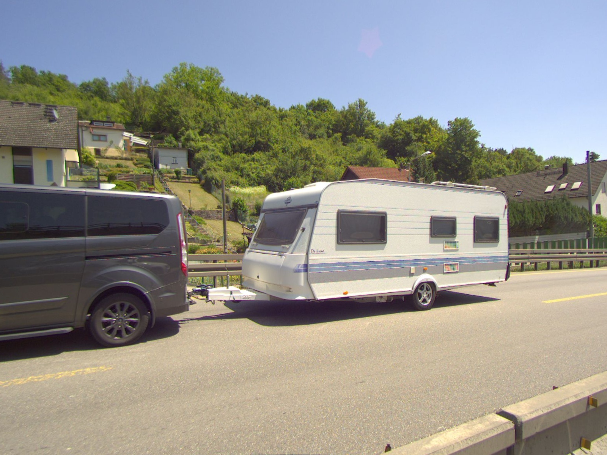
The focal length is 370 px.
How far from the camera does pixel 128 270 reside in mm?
4728

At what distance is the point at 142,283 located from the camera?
484 cm

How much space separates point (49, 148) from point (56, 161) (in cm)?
107

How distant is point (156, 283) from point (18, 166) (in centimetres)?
3015

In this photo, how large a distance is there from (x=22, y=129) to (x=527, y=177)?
61701mm

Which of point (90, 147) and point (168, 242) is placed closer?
point (168, 242)

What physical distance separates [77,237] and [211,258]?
1.71 metres

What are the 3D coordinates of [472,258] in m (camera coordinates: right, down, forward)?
(3.73, 0.66, 8.35)

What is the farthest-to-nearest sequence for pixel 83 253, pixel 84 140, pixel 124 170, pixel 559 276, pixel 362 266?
pixel 84 140
pixel 124 170
pixel 559 276
pixel 362 266
pixel 83 253

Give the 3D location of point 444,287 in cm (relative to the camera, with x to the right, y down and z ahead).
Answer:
(295, 121, 792)

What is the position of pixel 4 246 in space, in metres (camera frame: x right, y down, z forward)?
(-3.37, 0.21, 4.11)

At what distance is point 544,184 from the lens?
52.4 meters

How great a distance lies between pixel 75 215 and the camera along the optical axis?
178 inches

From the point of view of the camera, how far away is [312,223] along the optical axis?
799 cm

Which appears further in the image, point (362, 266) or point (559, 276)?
point (559, 276)

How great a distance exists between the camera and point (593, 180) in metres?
47.9

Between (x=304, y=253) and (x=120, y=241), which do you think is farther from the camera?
(x=304, y=253)

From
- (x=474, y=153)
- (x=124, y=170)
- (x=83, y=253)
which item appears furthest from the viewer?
(x=474, y=153)

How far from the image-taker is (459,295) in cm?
894

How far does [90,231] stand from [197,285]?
5.22 feet

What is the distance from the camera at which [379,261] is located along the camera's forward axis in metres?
6.89

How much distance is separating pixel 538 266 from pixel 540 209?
20311 mm

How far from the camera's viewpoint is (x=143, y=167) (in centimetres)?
5133
